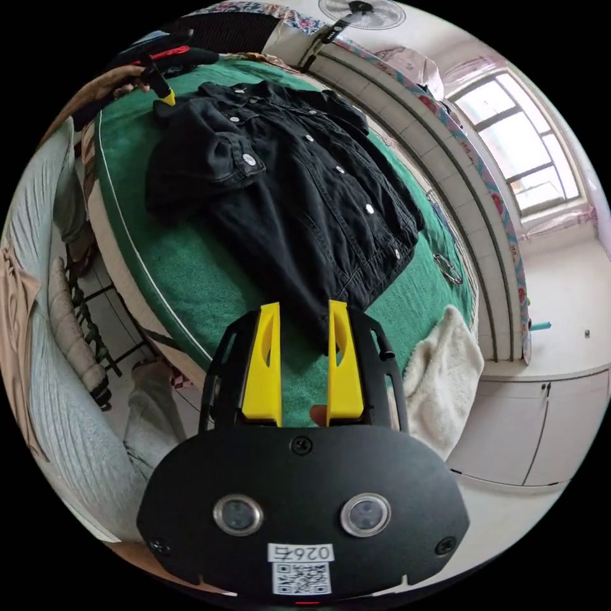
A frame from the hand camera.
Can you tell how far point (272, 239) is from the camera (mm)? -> 184
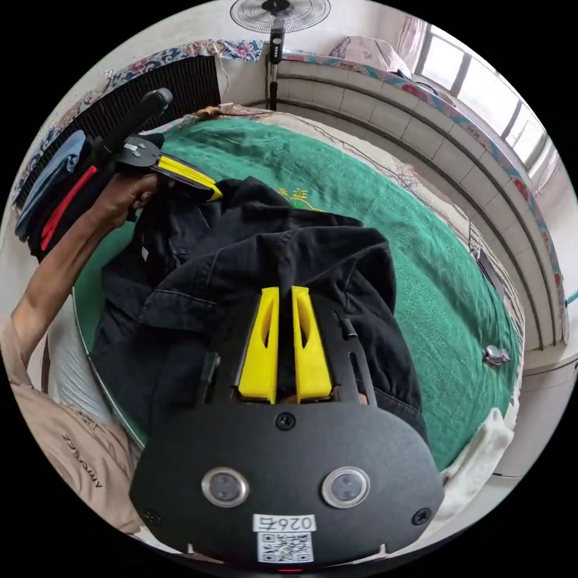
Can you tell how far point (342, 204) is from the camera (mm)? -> 291
